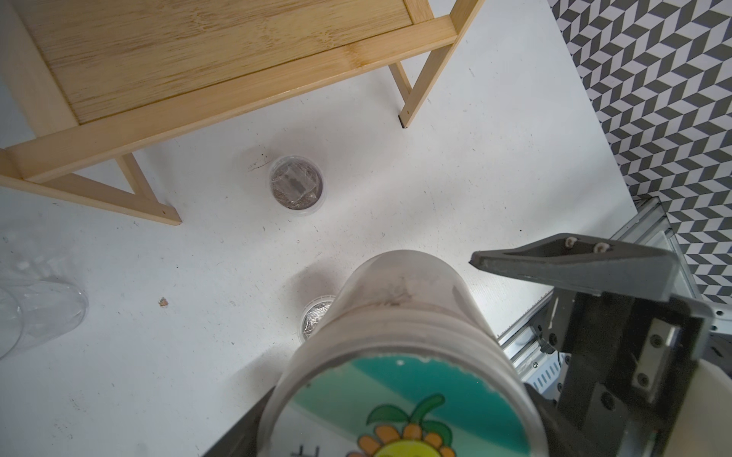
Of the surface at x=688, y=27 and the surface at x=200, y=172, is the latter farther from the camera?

No.

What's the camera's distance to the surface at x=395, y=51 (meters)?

0.223 m.

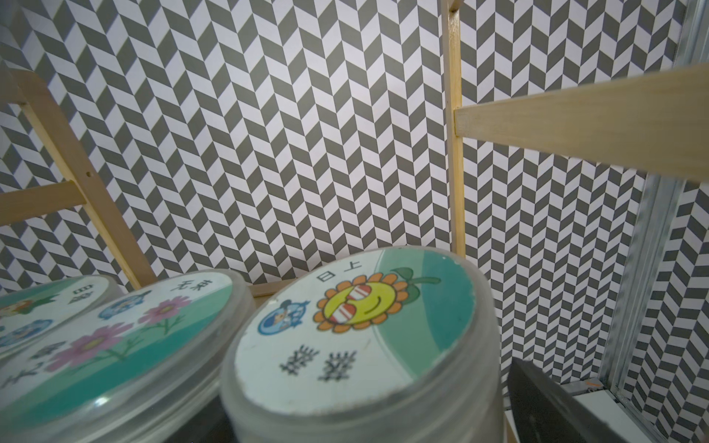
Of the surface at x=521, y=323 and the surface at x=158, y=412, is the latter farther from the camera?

No.

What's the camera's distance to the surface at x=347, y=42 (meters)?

0.334 m.

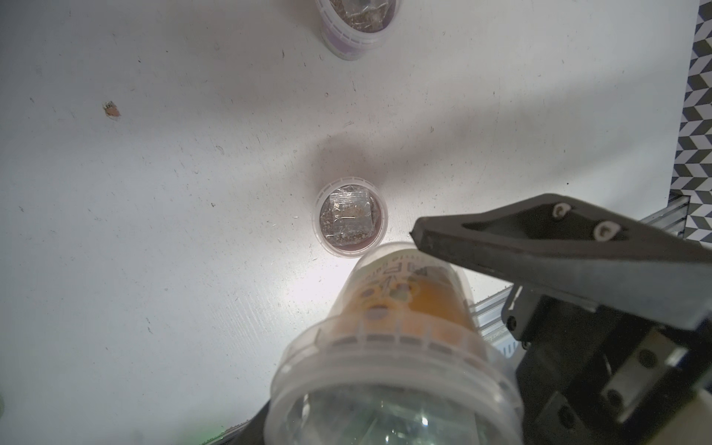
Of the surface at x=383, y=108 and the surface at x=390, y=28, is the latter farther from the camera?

No.

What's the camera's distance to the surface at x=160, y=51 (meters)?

0.202 m.

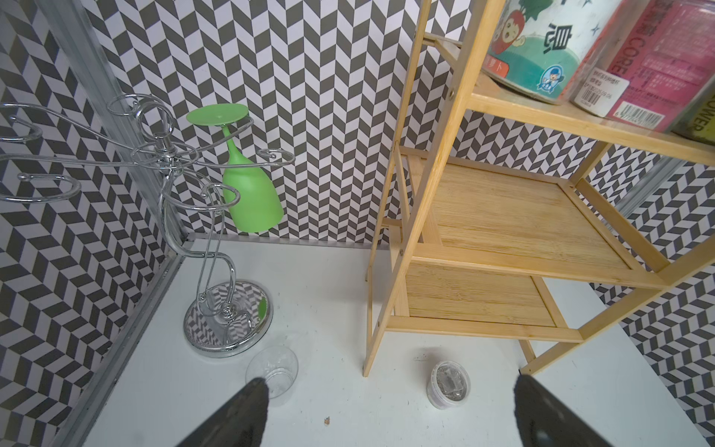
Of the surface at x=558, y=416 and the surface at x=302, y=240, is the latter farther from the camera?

Yes.

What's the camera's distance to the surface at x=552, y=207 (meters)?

0.388 m.

